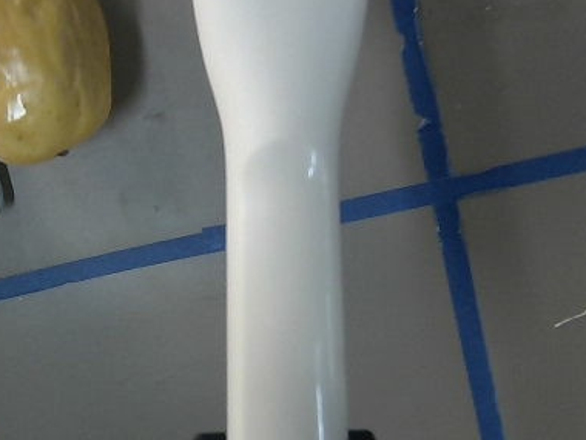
the depth at the spot at (540, 115)? [centimetres] Return JSON.
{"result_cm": 29.2}
Please report the distance between the lens and the spot at (51, 436). [centimetres] Return JSON.
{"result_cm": 33.7}
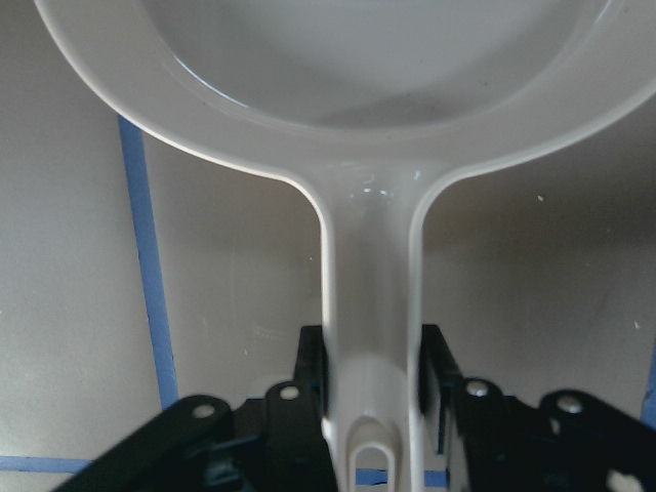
the depth at the spot at (466, 283)? [centimetres] Return JSON.
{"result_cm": 21.5}
Please report the distance between the lens and the spot at (33, 474). [centimetres] Return JSON.
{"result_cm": 25.7}
